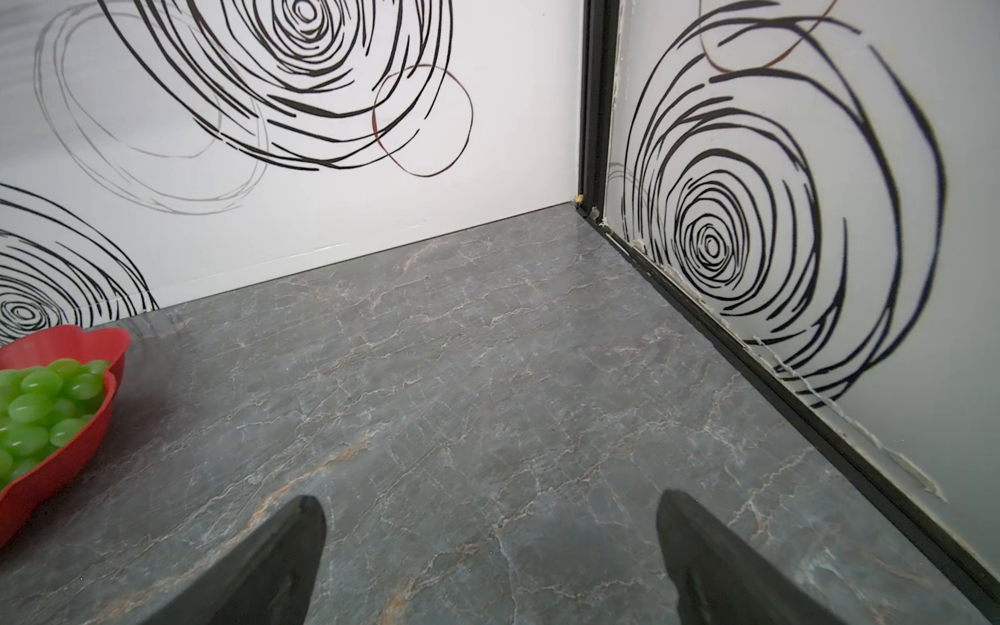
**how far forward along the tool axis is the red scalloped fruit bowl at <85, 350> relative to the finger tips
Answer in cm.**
approximately 21.1 centimetres

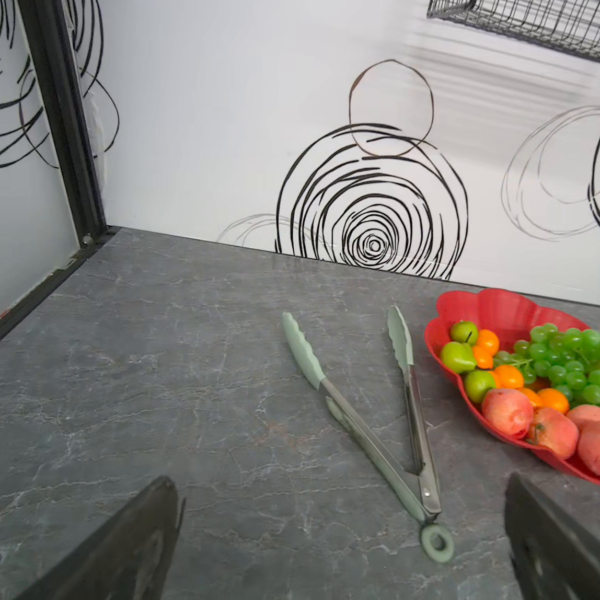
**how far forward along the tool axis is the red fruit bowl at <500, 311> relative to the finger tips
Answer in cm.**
approximately 34.6 centimetres

